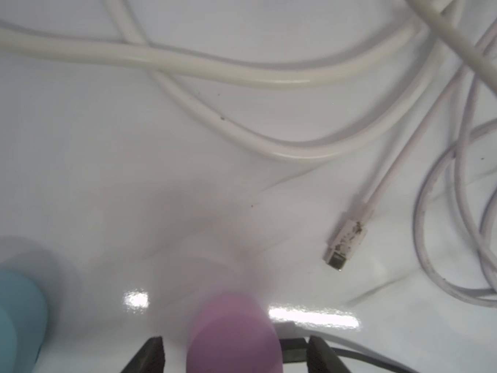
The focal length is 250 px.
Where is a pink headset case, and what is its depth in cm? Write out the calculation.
Location: (233, 365)
Edge pixels: (186, 365), (282, 365)
Span in the image = 282 - 186 = 96 px
Actual span ≈ 3.6 cm
Depth = focal length * actual span / span in the image = 250 * 3.6 / 96 = 9.4 cm
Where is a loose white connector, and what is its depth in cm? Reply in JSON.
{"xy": [345, 243], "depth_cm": 12.1}
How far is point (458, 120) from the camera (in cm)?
12.1
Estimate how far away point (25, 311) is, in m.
0.096
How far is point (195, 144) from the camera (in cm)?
10.8
